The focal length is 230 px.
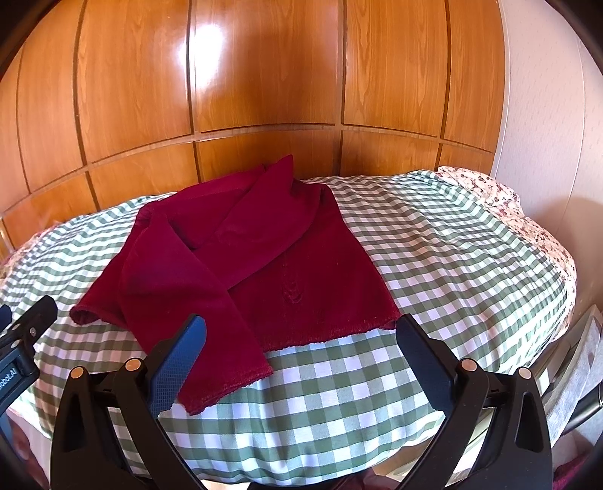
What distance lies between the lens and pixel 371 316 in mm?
232

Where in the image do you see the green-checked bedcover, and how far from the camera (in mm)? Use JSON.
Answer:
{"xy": [452, 256], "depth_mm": 340}

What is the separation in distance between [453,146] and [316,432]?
36.53 inches

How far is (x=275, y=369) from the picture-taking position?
19.7 cm

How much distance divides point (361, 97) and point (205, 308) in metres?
0.632

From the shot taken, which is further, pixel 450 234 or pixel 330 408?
pixel 450 234

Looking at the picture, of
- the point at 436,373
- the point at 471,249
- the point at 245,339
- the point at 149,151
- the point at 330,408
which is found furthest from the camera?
the point at 149,151

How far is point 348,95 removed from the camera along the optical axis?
523 millimetres

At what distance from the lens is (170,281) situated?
233 millimetres

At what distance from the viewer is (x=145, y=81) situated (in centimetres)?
37.3

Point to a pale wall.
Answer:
[546, 113]

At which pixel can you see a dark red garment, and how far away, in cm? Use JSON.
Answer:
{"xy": [245, 256], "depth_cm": 29.9}

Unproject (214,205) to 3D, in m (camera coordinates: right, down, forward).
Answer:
(-0.151, -0.081, 0.380)

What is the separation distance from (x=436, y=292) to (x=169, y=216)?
16.87 inches

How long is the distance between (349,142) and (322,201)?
303 mm

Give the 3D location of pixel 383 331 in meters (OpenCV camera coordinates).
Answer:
(0.086, 0.085, 0.230)

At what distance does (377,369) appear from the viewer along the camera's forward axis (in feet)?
0.646

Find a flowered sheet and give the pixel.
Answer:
(527, 226)

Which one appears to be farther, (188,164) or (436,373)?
(188,164)

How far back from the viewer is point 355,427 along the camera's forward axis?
15.7 centimetres

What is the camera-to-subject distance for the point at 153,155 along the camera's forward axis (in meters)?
0.507
